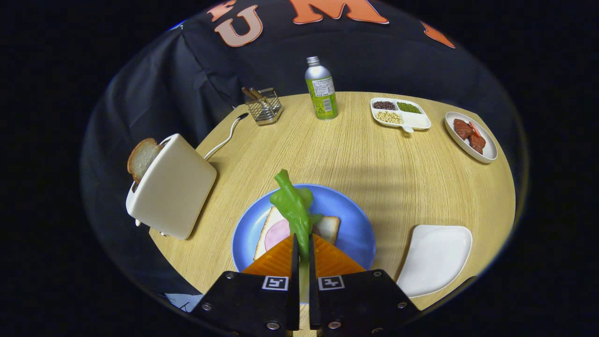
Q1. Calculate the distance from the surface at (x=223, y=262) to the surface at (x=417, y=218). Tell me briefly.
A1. They're about 33.9 cm apart.

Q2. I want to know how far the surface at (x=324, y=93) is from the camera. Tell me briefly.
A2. Depth: 31.6 cm.

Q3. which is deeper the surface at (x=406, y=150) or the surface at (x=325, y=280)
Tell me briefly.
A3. The surface at (x=406, y=150) is more distant.

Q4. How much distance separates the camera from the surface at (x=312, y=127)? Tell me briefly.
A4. The surface at (x=312, y=127) sits about 39.0 cm away.

